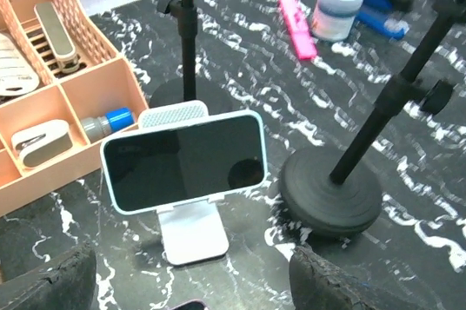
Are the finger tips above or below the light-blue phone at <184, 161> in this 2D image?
below
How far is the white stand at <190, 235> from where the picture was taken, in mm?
406
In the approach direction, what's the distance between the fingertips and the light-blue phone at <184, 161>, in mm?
174
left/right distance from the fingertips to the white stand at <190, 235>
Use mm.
5 to the left
